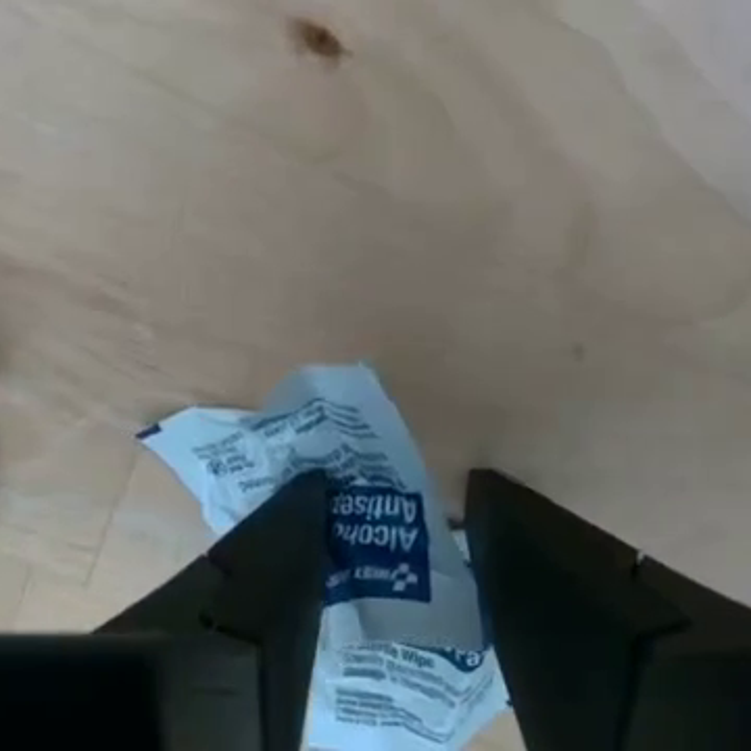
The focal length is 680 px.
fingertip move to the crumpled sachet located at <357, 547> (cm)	left: 0.6, down: 0.6, back: 0.6
